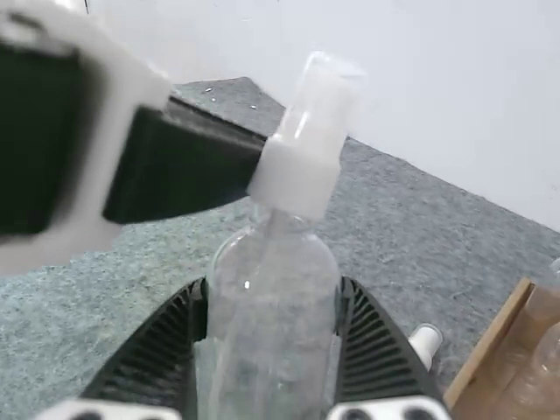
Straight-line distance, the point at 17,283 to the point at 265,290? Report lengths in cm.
I'd say 22.9 centimeters.
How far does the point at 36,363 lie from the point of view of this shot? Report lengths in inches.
Depth: 8.7 inches.
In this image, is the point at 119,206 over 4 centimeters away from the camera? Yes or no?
yes
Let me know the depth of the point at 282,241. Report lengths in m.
The depth is 0.116 meters.
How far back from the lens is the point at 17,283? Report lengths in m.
The depth is 0.263 meters.
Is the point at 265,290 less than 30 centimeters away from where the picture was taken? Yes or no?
yes
